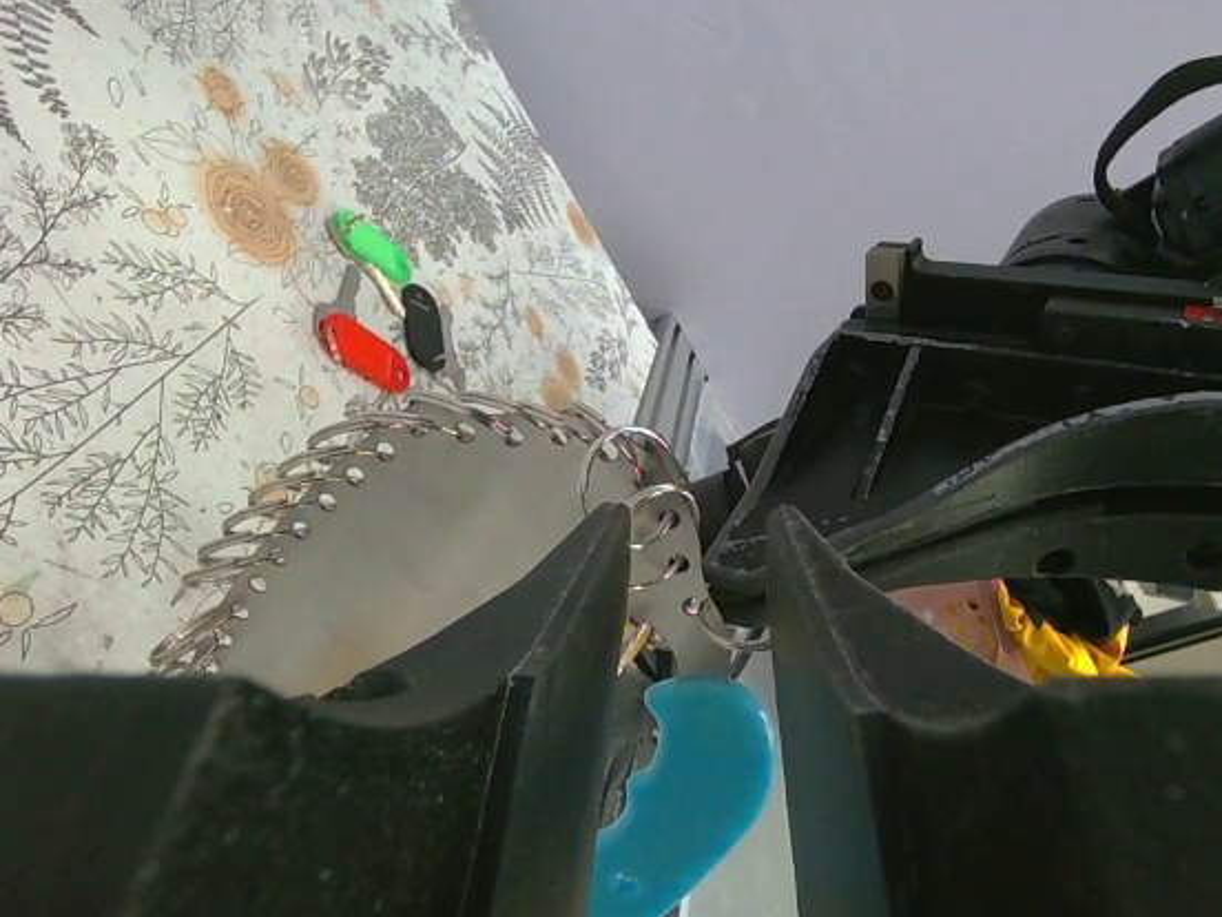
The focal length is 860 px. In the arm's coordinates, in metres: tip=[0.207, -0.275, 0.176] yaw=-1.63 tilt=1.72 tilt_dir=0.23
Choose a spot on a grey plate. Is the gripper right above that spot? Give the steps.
Grey plate: at (421, 537)
Spot straight below the gripper: (31, 795)
Offset right in the picture ≈ -0.004 m
Offset up in the picture ≈ 0.028 m
Picture right, in the arm's axes = (cos(yaw), sin(yaw)) = (cos(-1.63), sin(-1.63)) = (-0.059, -0.998)
Picture up, in the arm's axes = (-sin(yaw), cos(yaw)) = (0.998, -0.059)
Move = offset right · picture right + offset up · picture up = -0.004 · (-0.059, -0.998) + 0.028 · (0.998, -0.059) = (0.028, 0.002) m
Goal = tip + move = (0.207, -0.275) + (0.028, 0.002) = (0.235, -0.273) m
Distance to move = √(0.028² + 0.002²) = 0.028 m
Lined up (within 0.02 m)? 0.028 ≥ 0.02, so no
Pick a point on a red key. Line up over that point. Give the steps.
Red key: at (364, 351)
Spot straight below the gripper: (31, 795)
Offset right in the picture ≈ -0.003 m
Offset up in the picture ≈ 0.198 m
Picture right, in the arm's axes = (cos(yaw), sin(yaw)) = (cos(-1.63), sin(-1.63)) = (-0.059, -0.998)
Picture up, in the arm's axes = (-sin(yaw), cos(yaw)) = (0.998, -0.059)
Move = offset right · picture right + offset up · picture up = -0.003 · (-0.059, -0.998) + 0.198 · (0.998, -0.059) = (0.198, -0.009) m
Goal = tip + move = (0.207, -0.275) + (0.198, -0.009) = (0.405, -0.284) m
Distance to move = √(0.198² + (-0.009)²) = 0.198 m
Lined up already (within 0.02 m)? 0.198 ≥ 0.02, so no
